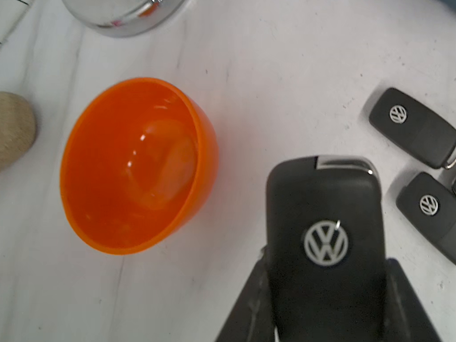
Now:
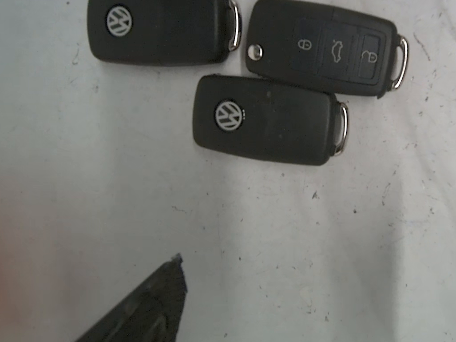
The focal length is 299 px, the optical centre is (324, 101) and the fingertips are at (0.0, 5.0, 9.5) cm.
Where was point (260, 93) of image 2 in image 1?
[455, 206]
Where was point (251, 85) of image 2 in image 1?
[451, 198]
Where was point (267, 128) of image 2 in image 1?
[447, 227]
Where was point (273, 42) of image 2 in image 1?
out of view
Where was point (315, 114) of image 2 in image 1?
out of view
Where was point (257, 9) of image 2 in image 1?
out of view
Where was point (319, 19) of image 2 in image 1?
out of view
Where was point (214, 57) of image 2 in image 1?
[433, 165]
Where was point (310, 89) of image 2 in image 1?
out of view
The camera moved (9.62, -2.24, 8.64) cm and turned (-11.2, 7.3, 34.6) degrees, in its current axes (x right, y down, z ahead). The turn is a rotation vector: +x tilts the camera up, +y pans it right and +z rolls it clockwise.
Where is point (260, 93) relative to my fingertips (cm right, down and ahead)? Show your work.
In image 1: (455, 206)
Lens distortion: small
With the camera's turn undone = (455, 206) rotated by (11.2, -7.3, -34.6) degrees = (428, 69)
Shift in x = 428 - 260 = 168 px
Pixels from centre = 428 - 324 = 104 px
Depth = (focal length * move right - pixels from centre * move ahead) / shift = (299 * 9.62 - 104 * 8.64) / 168 = (2876.38 - 898.56) / 168 = 1977.82 / 168 = 11.8 cm
Right of the camera = (x - centre x) * depth / focal length = (260 - 324) * 11.8 / 299 = -2.5 cm
Down from the camera = (y - centre y) * depth / focal length = (93 - 101) * 11.8 / 299 = -0.3 cm
Offset = (right, down, depth) - fingertips = (-2.5, -0.3, 11.8) - (0.0, 5.0, 9.5) = (-2.5, -5.3, 2.3) cm
Between the fingers? no
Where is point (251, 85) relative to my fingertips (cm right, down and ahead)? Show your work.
In image 1: (451, 198)
Lens distortion: small
With the camera's turn undone = (451, 198) rotated by (11.2, -7.3, -34.6) degrees = (422, 65)
Shift in x = 422 - 251 = 171 px
Pixels from centre = 422 - 324 = 98 px
Depth = (focal length * move right - pixels from centre * move ahead) / shift = (299 * 9.62 - 98 * 8.64) / 171 = (2876.38 - 846.72) / 171 = 2029.66 / 171 = 11.9 cm
Right of the camera = (x - centre x) * depth / focal length = (251 - 324) * 11.9 / 299 = -2.9 cm
Down from the camera = (y - centre y) * depth / focal length = (85 - 101) * 11.9 / 299 = -0.6 cm
Offset = (right, down, depth) - fingertips = (-2.9, -0.6, 11.9) - (0.0, 5.0, 9.5) = (-2.9, -5.6, 2.4) cm
Between the fingers? no
